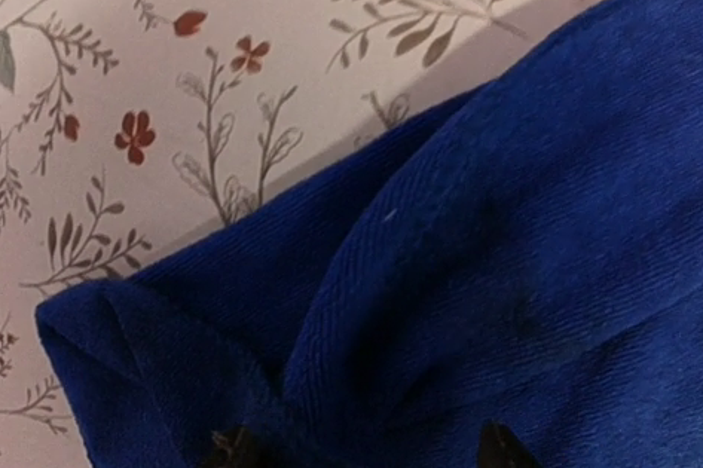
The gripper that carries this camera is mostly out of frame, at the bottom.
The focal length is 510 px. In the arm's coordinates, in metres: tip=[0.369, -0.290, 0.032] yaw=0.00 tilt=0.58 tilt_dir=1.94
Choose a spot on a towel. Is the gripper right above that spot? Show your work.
Towel: at (587, 256)
Where the gripper would land: (384, 424)
Error right in the picture ≈ 0.045 m
Error up in the picture ≈ 0.038 m
Picture right, in the arm's axes = (cos(yaw), sin(yaw)) = (cos(0.00), sin(0.00)) = (1.000, 0.000)
Picture up, in the arm's axes = (-sin(yaw), cos(yaw)) = (0.000, 1.000)
Move = error right × picture right + error up × picture up = 0.045 × (1.000, 0.000) + 0.038 × (0.000, 1.000) = (0.045, 0.038) m
New position = tip + move = (0.369, -0.290) + (0.045, 0.038) = (0.414, -0.252) m
Distance to move = √(0.045² + 0.038²) = 0.059 m
Lined up (within 0.02 m)? 0.059 ≥ 0.02, so no
